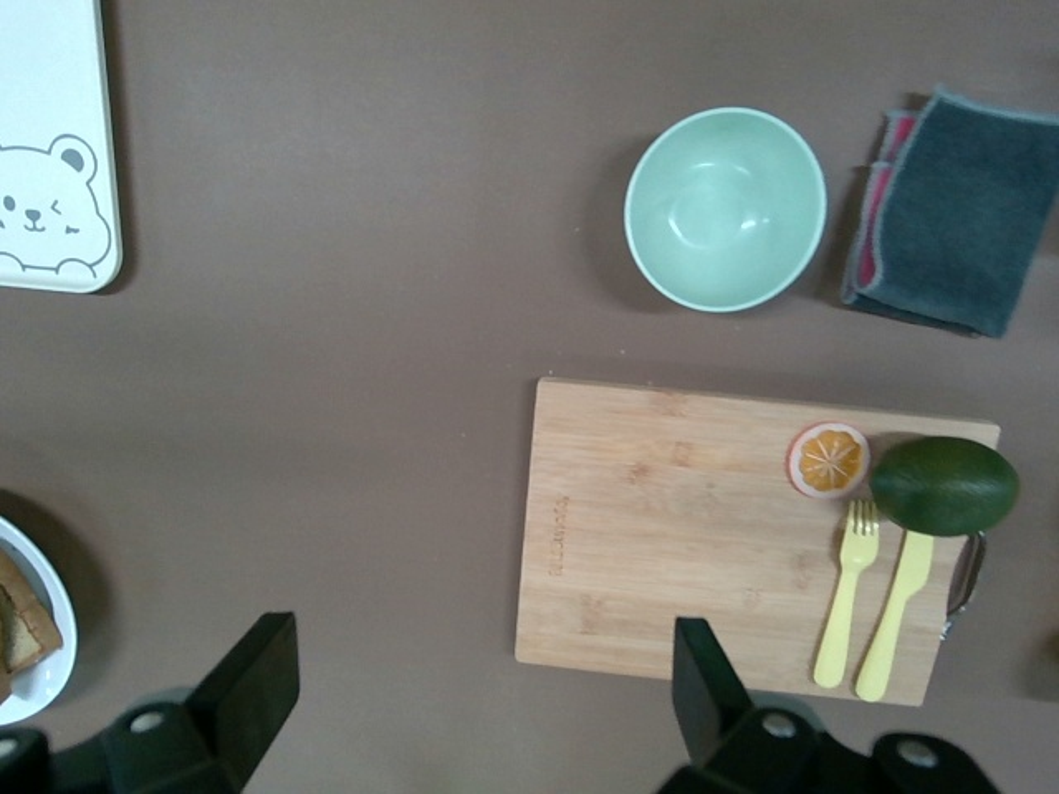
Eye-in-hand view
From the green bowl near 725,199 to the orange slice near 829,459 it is 19.8 cm.
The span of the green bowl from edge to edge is 12.1 cm.
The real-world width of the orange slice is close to 5.7 cm.
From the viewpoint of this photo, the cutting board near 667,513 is 48.2 cm away.
